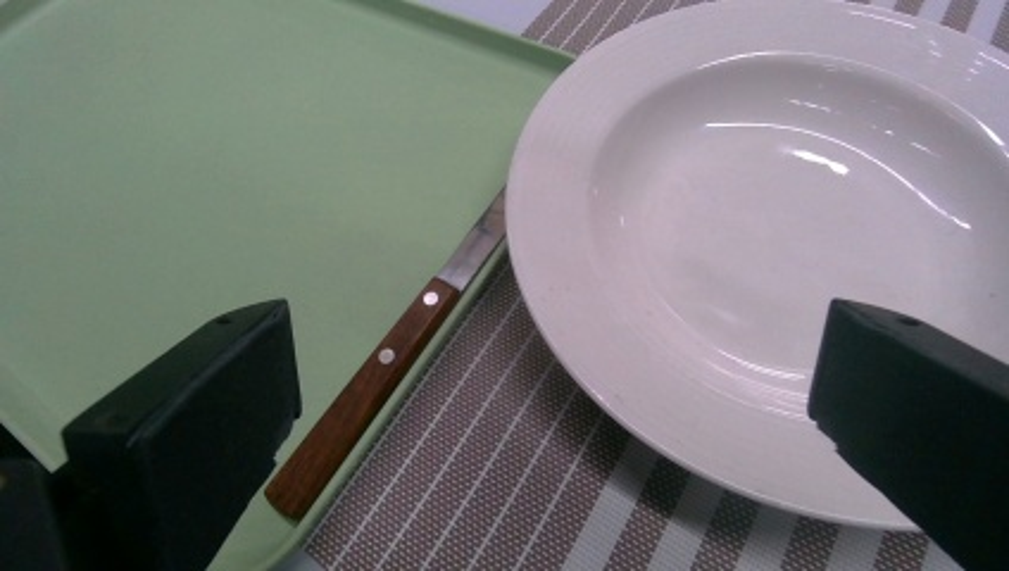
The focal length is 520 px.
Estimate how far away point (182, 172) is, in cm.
25.8
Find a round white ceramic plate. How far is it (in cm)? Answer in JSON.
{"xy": [762, 162], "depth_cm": 21.8}
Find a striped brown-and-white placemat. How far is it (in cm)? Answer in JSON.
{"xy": [505, 481], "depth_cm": 17.8}
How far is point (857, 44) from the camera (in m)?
0.214
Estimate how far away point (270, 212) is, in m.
0.241
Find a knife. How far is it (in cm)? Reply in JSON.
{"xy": [296, 486], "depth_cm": 17.1}
